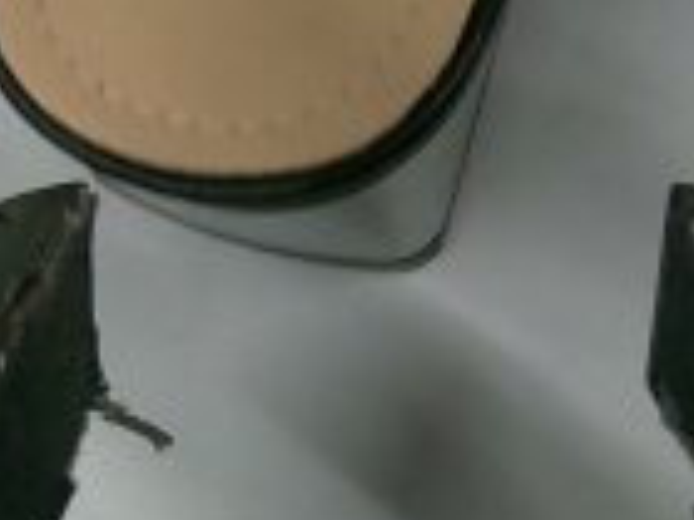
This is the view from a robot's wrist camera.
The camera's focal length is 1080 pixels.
Question: In this picture, how far from the camera is pixel [225, 131], in centimeters?
Answer: 10.2

Question: Determine whether pixel [532, 200] is positioned at a distance of less than 10 cm from the camera.
Answer: No

Question: I'm wondering how far pixel [285, 289] is from pixel [225, 131]. Give it in centimeters.
Answer: 4.9

Question: Work out how far pixel [458, 170] is from the camera's viewpoint. Give it in centimeters.
Answer: 15.0

